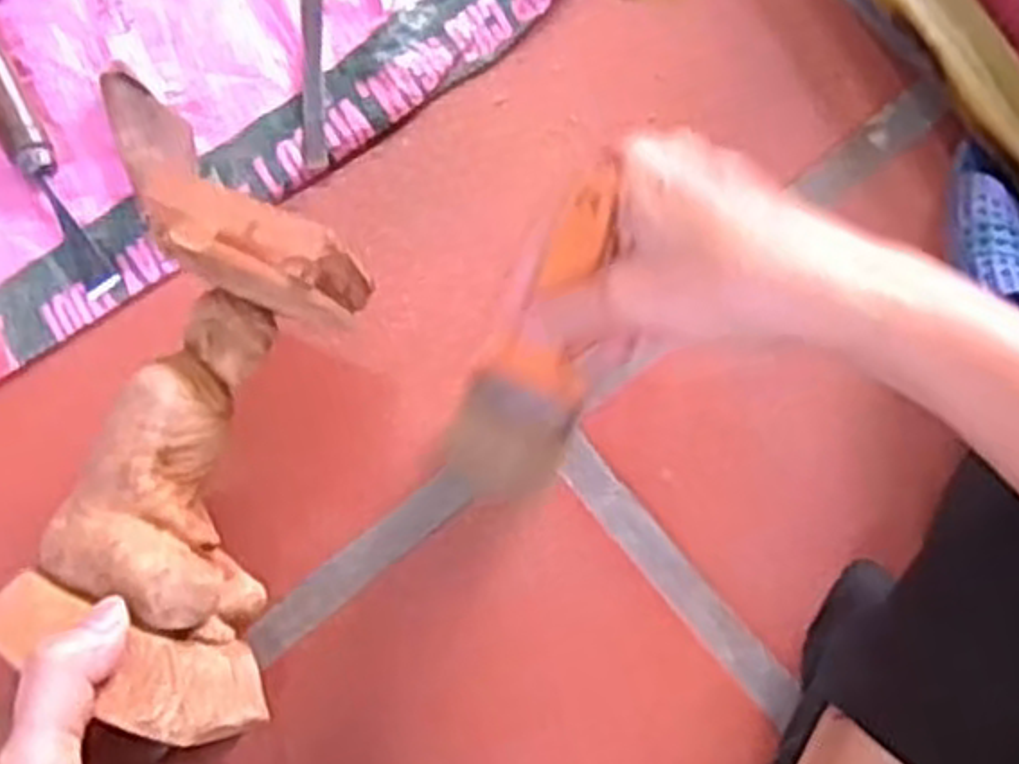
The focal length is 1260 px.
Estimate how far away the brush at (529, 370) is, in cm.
47.9
